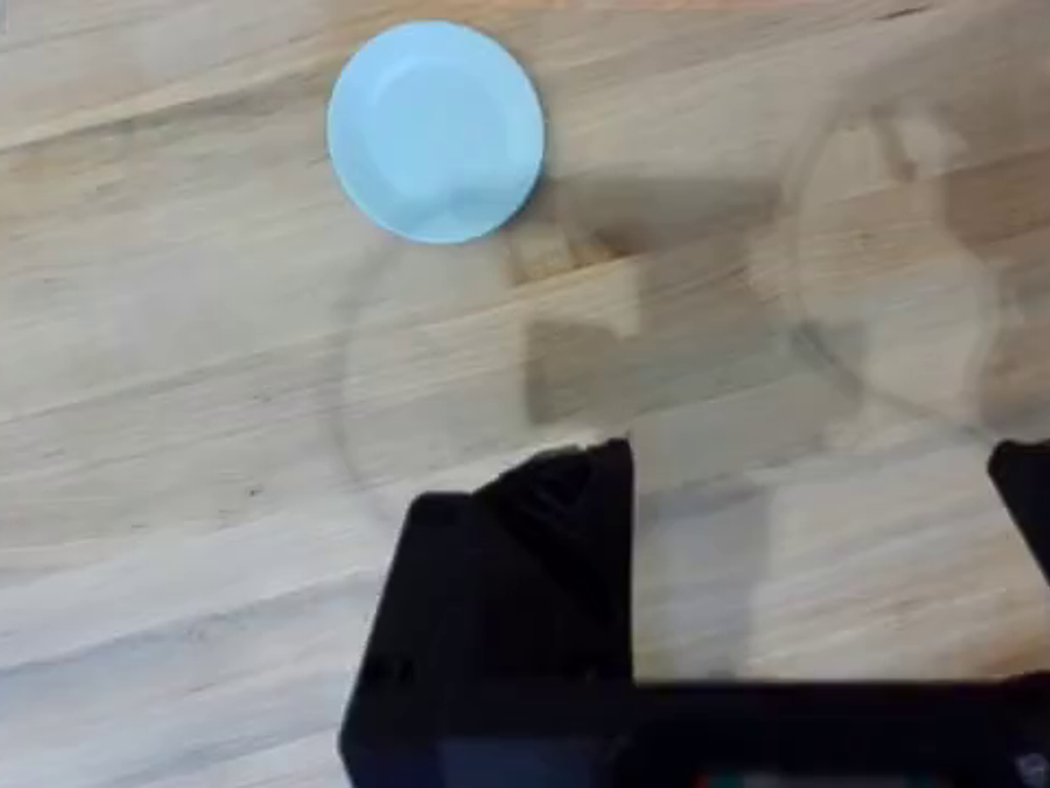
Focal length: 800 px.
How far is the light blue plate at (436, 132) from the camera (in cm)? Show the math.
Physical size ≈ 11.4 cm
Edges: (329, 132), (543, 132)
Apparent size = 543 − 329 = 214 px
Distance from the camera = focal length × physical size / apparent size = 800 × 11.4 / 214 = 42.6 cm
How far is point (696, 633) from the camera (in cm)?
49.0
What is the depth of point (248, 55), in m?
0.42
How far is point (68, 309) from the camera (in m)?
0.44
